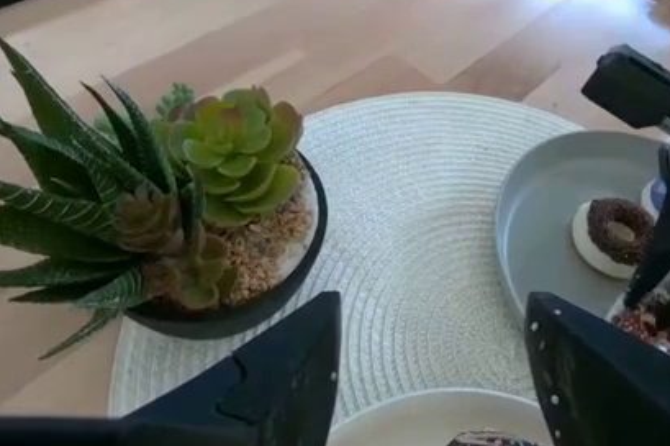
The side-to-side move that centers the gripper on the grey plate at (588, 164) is 0.134 m to the right.
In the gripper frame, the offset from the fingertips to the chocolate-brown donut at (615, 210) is 0.132 m to the right, 0.041 m down and 0.197 m forward.
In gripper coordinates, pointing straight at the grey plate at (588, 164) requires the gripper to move down.
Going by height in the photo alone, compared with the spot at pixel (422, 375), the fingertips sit higher.
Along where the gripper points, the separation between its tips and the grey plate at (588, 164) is 0.248 m.
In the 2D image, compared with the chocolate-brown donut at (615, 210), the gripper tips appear lower.
